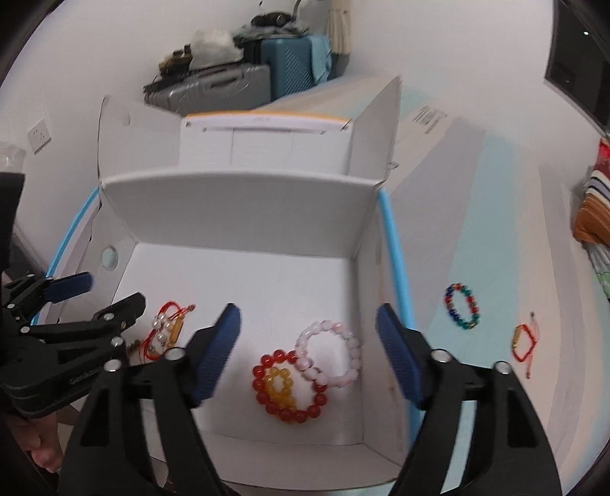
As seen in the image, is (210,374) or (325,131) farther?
(325,131)

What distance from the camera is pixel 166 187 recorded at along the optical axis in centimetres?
21.2

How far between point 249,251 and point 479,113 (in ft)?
3.69

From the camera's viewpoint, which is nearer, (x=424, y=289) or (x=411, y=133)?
(x=424, y=289)

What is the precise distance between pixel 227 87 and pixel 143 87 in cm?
32.2

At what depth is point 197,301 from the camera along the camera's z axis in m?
0.25

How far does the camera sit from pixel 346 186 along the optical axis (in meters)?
0.21

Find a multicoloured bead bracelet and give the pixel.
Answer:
[462,305]

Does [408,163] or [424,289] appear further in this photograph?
[408,163]

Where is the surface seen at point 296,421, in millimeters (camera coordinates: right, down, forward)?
(-14, 159, 174)

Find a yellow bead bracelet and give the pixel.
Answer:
(281, 385)

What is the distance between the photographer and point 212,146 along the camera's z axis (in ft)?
1.30

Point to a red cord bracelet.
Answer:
(524, 343)

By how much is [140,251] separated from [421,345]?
0.36 meters

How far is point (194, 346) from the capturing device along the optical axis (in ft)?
0.25

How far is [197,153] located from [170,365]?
443 mm

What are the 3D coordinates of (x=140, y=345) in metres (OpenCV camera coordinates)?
(-0.199, 0.112, 0.203)

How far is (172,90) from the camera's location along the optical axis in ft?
1.60

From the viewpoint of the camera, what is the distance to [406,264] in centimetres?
30.3

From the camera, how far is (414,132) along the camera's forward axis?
25.11 inches

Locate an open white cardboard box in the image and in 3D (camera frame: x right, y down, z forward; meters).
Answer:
(244, 214), at (-0.072, -0.037, 0.244)

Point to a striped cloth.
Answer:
[595,198]
